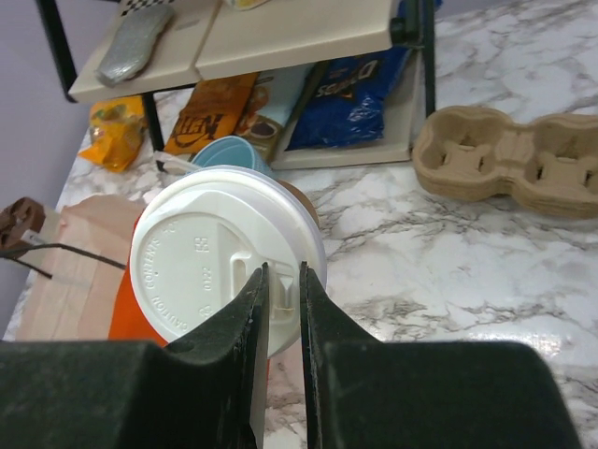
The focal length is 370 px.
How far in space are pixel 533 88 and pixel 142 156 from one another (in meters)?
0.731

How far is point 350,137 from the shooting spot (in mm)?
503

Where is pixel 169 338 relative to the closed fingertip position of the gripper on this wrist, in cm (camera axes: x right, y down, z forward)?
(-5.3, 3.0, 1.5)

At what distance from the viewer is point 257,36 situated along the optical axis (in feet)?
1.366

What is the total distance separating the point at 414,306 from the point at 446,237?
0.100m

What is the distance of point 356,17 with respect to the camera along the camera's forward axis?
365 mm

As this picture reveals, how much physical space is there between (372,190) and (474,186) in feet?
0.530

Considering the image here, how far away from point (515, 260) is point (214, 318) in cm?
43.9

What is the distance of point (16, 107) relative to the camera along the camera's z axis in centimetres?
80.9

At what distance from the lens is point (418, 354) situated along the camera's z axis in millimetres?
33

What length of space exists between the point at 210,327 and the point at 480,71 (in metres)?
0.613

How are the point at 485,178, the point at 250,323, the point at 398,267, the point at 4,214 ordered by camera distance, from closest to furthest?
the point at 250,323 → the point at 485,178 → the point at 398,267 → the point at 4,214

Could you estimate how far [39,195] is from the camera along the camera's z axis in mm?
842

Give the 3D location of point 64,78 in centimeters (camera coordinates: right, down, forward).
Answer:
(-35.4, -22.1, 54.1)

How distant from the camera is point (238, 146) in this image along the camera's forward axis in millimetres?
490

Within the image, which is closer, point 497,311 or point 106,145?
point 497,311

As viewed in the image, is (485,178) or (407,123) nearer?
(485,178)

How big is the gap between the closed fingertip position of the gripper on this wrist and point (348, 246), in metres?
0.381

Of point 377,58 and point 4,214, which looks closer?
point 377,58

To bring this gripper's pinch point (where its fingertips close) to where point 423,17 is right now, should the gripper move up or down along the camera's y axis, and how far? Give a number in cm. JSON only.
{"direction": "up", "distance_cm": 22.4}

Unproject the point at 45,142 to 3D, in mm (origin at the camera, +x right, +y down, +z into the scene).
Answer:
(-608, -199, 861)

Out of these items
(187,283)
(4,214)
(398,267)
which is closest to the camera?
(187,283)

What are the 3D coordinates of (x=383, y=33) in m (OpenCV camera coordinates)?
(0.078, -0.183, 0.345)

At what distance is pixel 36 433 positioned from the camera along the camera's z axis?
0.097ft

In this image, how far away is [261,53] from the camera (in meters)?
0.399

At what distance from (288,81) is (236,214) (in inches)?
20.54

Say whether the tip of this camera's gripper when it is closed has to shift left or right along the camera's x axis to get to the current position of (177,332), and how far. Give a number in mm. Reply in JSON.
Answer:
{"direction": "left", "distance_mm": 49}
